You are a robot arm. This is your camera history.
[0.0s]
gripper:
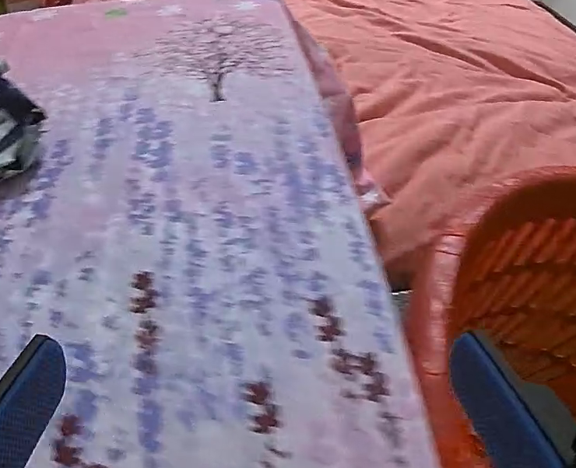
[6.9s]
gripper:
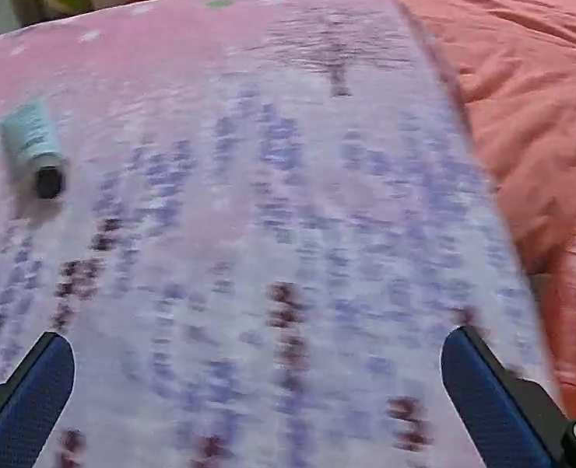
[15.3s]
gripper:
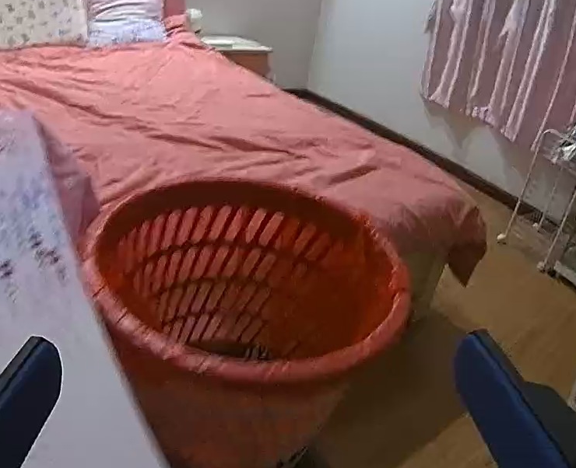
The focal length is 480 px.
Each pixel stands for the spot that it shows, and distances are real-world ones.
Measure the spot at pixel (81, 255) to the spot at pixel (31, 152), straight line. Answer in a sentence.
Measured in 3D, the distance from the spot at pixel (81, 255) to the spot at pixel (31, 152) is 19.3 cm.
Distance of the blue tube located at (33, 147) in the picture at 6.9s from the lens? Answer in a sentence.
The blue tube located at (33, 147) in the picture at 6.9s lies at roughly 22.2 cm from the camera.
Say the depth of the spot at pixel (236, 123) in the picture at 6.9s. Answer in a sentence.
The camera is separated from the spot at pixel (236, 123) in the picture at 6.9s by 25.8 cm.
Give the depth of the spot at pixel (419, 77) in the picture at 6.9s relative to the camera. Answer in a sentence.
The spot at pixel (419, 77) in the picture at 6.9s lies at roughly 27.5 cm from the camera.
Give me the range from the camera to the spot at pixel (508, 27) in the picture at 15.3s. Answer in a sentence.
The distance from the camera to the spot at pixel (508, 27) in the picture at 15.3s comes out to 210.2 cm.
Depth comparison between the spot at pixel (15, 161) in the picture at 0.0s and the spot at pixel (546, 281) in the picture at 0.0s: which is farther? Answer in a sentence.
Between the spot at pixel (15, 161) in the picture at 0.0s and the spot at pixel (546, 281) in the picture at 0.0s, the object deeper in the scene is the spot at pixel (546, 281) in the picture at 0.0s.
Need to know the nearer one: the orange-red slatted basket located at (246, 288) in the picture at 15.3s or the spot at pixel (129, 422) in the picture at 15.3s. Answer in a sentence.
Of the orange-red slatted basket located at (246, 288) in the picture at 15.3s and the spot at pixel (129, 422) in the picture at 15.3s, the one in front from the camera's view is the spot at pixel (129, 422) in the picture at 15.3s.
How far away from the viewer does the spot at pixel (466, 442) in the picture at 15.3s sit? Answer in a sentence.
The spot at pixel (466, 442) in the picture at 15.3s sits 110.9 cm from the camera.
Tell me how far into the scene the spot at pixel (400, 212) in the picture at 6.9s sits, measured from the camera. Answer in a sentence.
The spot at pixel (400, 212) in the picture at 6.9s sits 20.7 cm from the camera.
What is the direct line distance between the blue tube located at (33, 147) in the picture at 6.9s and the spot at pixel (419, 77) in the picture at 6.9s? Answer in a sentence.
The distance separating the blue tube located at (33, 147) in the picture at 6.9s and the spot at pixel (419, 77) in the picture at 6.9s is roughly 22.5 cm.
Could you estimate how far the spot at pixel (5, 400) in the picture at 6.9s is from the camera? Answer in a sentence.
From the lens, the spot at pixel (5, 400) in the picture at 6.9s is about 7.9 cm away.
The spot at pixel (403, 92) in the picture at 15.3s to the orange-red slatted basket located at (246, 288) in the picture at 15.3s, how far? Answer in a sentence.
As the crow flies, the spot at pixel (403, 92) in the picture at 15.3s to the orange-red slatted basket located at (246, 288) in the picture at 15.3s is 256.0 cm.
